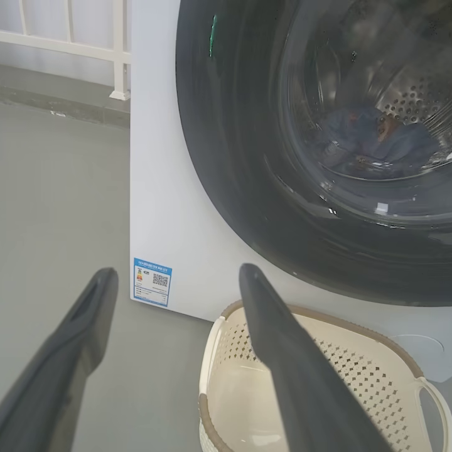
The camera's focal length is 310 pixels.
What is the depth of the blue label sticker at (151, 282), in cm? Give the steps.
Real span ~ 6.6 cm
Opposite edges: (132, 279), (170, 285)
Apparent span = sqrt((170 - 132)**2 + (285 - 279)**2) = 38 px
Depth = focal length * real span / apparent span = 310 * 6.6 / 38 = 53.8 cm
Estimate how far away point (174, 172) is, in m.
0.375
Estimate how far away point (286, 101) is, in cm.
31.7
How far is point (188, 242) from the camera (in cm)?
43.8
